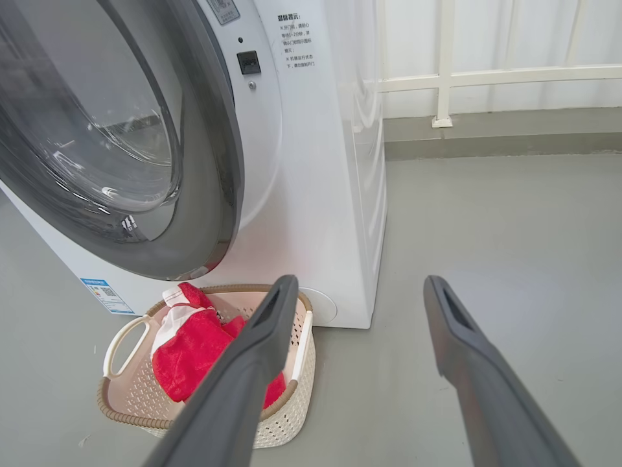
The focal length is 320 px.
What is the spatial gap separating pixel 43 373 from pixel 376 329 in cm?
68.7

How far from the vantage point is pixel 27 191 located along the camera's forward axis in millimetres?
504

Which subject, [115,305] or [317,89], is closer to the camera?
[317,89]

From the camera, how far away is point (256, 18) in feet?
1.059

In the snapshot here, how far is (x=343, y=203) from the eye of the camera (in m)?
0.415

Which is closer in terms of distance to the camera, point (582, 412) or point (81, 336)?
point (582, 412)

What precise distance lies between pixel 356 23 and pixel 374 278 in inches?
16.49

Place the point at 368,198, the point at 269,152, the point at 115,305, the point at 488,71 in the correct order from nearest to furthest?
the point at 269,152 < the point at 368,198 < the point at 115,305 < the point at 488,71

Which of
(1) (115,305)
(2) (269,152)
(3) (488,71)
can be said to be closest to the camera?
(2) (269,152)

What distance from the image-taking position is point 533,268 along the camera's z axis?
0.613 meters

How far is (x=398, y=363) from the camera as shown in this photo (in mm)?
519

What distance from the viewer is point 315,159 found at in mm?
387

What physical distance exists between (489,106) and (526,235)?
734 mm

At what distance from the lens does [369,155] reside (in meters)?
0.540

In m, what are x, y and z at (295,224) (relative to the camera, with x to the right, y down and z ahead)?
(-0.021, -0.012, 0.457)

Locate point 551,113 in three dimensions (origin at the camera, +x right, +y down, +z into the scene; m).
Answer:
(0.906, -0.453, 1.083)

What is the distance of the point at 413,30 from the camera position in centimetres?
104.1

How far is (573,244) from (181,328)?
2.599 feet

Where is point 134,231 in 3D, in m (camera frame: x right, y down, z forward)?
(-0.249, -0.002, 0.481)

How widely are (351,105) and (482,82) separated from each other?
920mm

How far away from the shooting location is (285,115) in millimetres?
363

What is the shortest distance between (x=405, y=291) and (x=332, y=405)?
266 millimetres

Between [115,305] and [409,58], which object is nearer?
[115,305]
